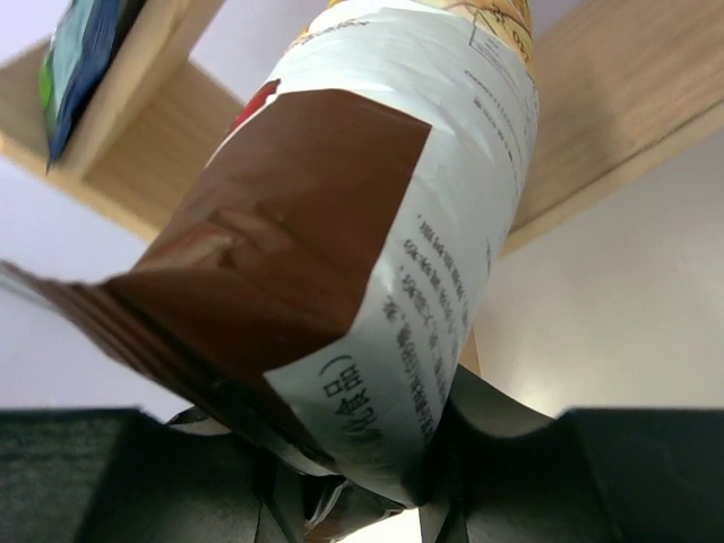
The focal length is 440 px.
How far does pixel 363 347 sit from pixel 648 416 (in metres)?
0.035

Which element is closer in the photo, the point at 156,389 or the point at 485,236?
the point at 485,236

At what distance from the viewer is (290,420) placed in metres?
0.063

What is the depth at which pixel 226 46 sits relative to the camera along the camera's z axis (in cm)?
53.0

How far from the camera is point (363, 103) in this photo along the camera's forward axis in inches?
3.17

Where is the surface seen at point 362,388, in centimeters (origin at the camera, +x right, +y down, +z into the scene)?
(-0.1, 1.6, 6.3)

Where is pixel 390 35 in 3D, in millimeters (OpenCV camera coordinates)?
(5, -52, 94)

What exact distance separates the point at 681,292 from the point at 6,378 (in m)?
0.978

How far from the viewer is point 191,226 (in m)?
0.068

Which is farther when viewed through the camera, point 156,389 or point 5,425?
point 156,389

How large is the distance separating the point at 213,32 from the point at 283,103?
0.529 metres

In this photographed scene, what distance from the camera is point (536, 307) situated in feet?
1.622

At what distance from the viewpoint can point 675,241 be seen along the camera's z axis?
0.418 meters

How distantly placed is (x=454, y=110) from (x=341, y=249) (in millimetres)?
41

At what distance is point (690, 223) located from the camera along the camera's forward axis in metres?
0.417

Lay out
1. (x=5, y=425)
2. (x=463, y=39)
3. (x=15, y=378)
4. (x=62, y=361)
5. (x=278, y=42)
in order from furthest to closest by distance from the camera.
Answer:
(x=62, y=361)
(x=15, y=378)
(x=278, y=42)
(x=463, y=39)
(x=5, y=425)

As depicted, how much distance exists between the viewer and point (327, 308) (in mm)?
59

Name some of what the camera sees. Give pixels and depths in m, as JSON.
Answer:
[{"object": "held Chuba bag", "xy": [373, 226], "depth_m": 0.068}]
